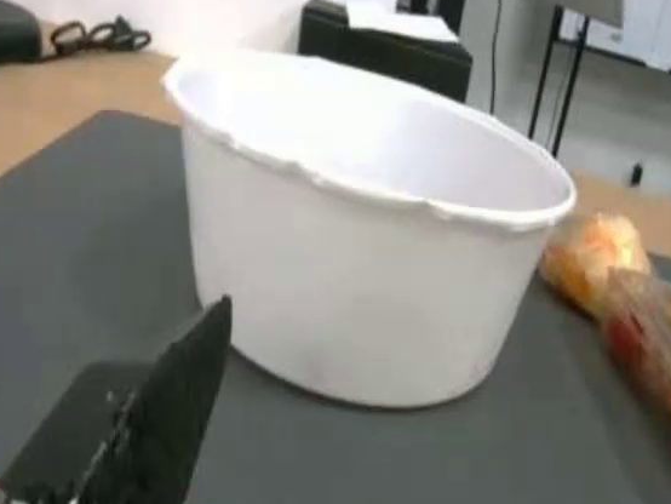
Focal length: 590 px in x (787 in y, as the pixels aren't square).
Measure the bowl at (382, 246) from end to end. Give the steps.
Actual size ~ 18.1 cm
Endpoints: (184, 170), (522, 300)
Size in pixels = sqrt((522 - 184)**2 + (300 - 170)**2) = 362 px
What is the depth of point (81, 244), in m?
0.361
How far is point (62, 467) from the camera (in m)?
0.078
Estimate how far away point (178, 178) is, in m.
0.466
